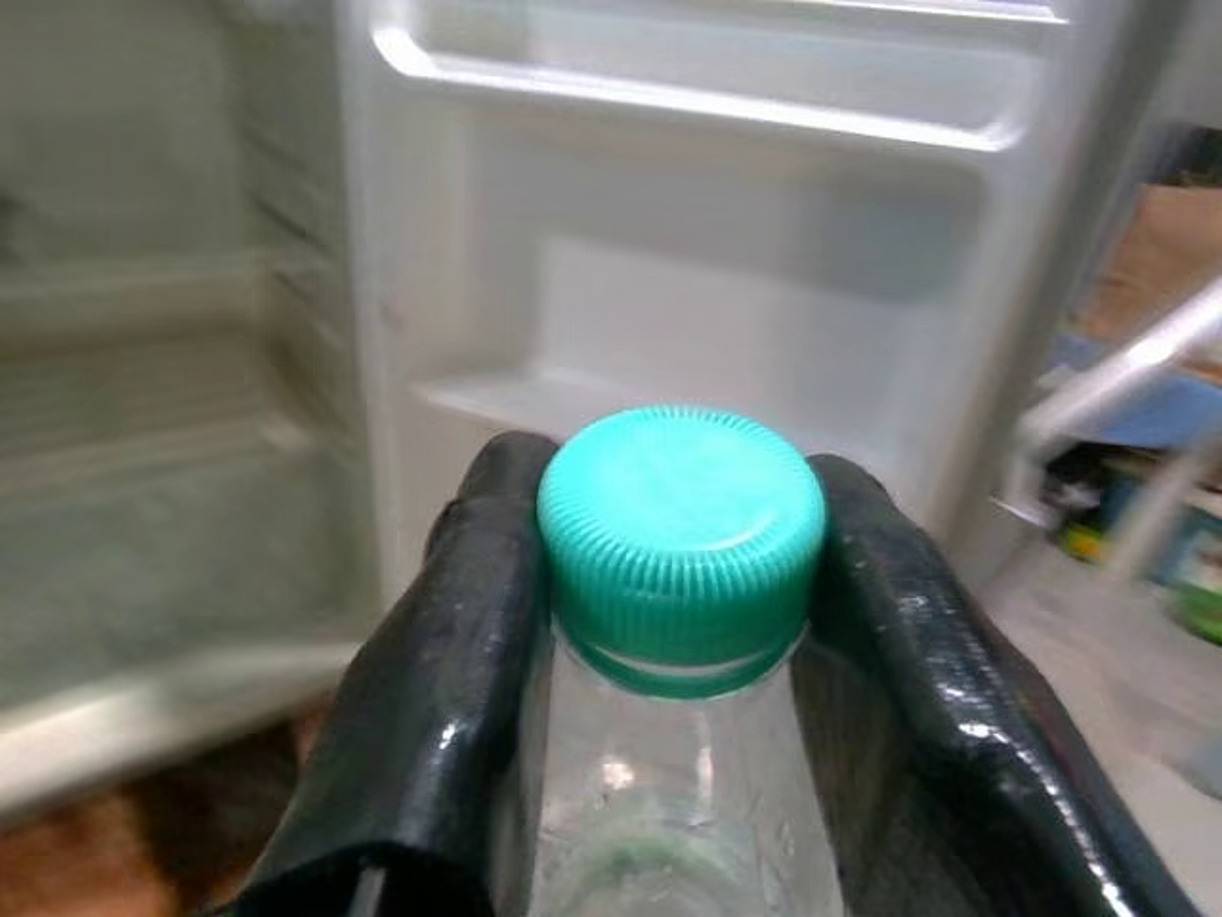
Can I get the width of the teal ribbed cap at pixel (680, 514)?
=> 2.7 cm
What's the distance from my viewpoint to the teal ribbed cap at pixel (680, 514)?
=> 7.7 cm
